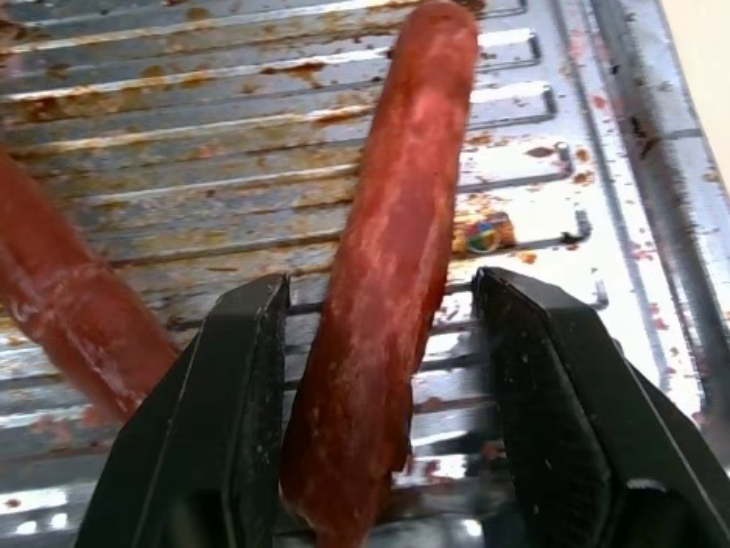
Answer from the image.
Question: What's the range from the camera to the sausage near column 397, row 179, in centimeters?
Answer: Around 9.2cm.

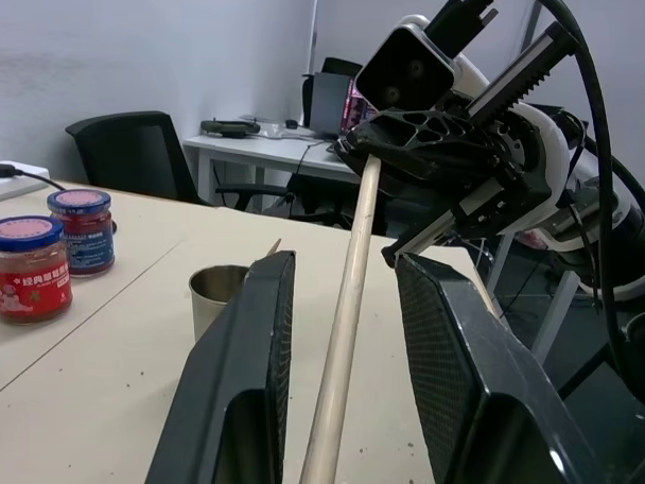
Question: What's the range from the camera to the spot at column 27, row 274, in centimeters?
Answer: Around 35.7cm.

